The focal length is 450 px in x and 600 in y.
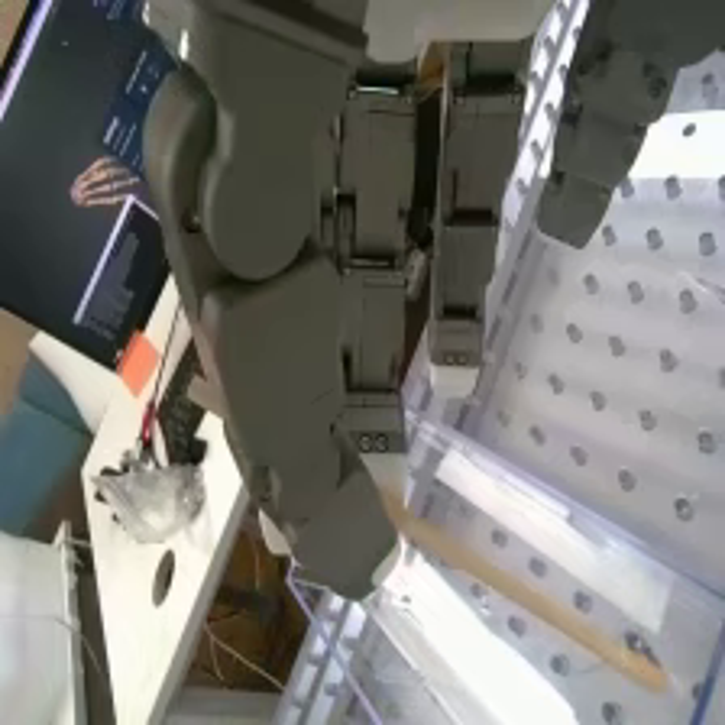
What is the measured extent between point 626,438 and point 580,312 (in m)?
0.063

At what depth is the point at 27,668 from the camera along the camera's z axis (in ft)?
2.510

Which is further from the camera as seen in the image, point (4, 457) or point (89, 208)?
point (4, 457)

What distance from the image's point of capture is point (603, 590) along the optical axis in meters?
0.197

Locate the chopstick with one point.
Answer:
(532, 590)

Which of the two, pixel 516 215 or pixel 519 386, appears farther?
pixel 516 215

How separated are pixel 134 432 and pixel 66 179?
408 millimetres

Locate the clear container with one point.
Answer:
(568,509)

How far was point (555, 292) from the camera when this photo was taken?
0.905 ft

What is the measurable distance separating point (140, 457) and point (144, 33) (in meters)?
0.575

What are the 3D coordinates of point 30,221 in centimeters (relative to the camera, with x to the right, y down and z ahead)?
(-57.2, -17.8, 74.7)

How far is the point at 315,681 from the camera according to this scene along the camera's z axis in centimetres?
30.9

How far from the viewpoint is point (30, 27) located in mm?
702

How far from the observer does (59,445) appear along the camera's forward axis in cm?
208.2

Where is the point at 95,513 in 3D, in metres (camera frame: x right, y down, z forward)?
(-0.596, 0.252, 0.966)

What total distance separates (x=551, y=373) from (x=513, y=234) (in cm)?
9.0

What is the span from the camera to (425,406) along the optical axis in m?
0.322

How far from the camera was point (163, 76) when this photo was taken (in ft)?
2.570
